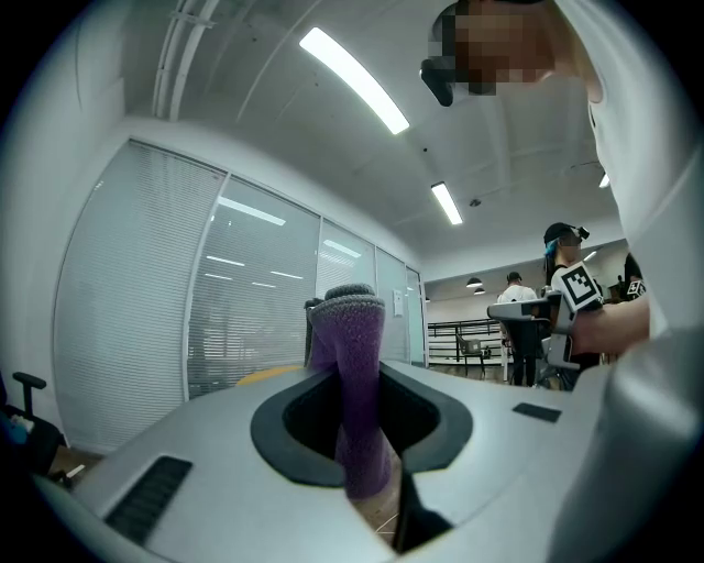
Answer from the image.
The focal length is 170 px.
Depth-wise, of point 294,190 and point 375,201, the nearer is point 294,190.
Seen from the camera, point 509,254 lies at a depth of 2.9 m.
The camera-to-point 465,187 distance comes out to 2.7 m.
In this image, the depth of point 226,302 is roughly 1.1 m.
